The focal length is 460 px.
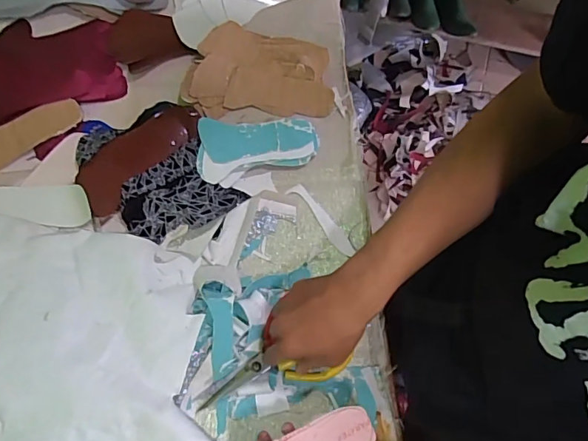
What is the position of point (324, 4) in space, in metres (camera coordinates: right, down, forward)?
(0.057, -0.404, 0.867)

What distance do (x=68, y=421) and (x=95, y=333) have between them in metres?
0.101

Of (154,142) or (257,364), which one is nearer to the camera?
(257,364)

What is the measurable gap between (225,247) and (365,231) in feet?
0.658

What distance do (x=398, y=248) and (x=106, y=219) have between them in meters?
0.412

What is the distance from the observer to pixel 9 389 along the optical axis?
544mm

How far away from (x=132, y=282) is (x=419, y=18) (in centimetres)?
122.0

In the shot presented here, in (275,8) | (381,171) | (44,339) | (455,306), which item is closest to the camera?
(455,306)

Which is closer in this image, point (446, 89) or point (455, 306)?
point (455, 306)

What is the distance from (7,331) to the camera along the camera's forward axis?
1.876 ft

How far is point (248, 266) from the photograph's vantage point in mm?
641

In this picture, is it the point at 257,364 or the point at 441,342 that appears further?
the point at 257,364

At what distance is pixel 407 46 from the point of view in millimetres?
1660

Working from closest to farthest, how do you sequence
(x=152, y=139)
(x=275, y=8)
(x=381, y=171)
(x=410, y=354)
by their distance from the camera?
(x=410, y=354), (x=152, y=139), (x=275, y=8), (x=381, y=171)

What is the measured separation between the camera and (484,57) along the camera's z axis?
1688 mm

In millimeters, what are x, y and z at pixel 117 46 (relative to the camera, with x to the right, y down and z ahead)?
(-281, -277, 743)

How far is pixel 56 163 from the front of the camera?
647 mm

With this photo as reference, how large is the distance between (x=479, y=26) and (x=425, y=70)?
0.263 meters

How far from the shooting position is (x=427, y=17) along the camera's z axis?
1.431 metres

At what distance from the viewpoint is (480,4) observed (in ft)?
4.995

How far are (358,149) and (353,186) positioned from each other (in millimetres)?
63

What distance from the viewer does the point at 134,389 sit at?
557 millimetres

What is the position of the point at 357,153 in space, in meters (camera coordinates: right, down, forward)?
(0.098, -0.103, 0.714)
